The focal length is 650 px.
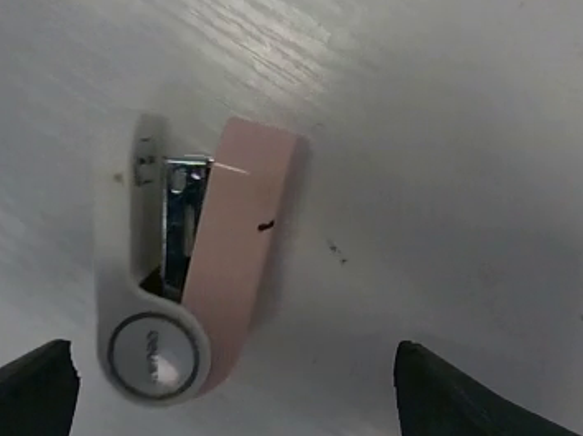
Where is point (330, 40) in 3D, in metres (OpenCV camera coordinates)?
(0.009, -0.041, 0.154)

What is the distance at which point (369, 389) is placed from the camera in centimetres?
16.6

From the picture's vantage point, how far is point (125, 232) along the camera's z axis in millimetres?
139

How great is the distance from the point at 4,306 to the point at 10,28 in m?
0.072

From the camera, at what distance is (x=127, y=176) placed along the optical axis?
0.138 meters

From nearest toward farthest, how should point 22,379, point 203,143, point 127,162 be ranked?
point 22,379
point 127,162
point 203,143

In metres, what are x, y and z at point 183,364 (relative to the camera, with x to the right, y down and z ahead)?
(-0.024, 0.033, 0.142)

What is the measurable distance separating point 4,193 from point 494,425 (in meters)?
0.133

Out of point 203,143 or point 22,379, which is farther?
point 203,143

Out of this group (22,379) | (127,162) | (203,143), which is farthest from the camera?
(203,143)

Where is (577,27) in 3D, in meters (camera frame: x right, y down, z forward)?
(0.063, -0.042, 0.150)

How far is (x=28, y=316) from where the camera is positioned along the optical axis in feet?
0.559

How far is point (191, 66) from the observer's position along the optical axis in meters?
0.157

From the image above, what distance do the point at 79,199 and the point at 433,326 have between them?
9.5 centimetres

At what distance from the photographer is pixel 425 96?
0.154 m

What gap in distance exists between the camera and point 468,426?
0.315 ft

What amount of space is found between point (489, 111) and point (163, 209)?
0.256 feet

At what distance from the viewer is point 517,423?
95 millimetres

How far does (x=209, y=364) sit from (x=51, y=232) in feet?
0.190

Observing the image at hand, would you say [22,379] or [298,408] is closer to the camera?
[22,379]

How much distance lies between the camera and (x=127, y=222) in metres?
0.139

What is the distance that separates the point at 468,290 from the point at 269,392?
5.7 cm
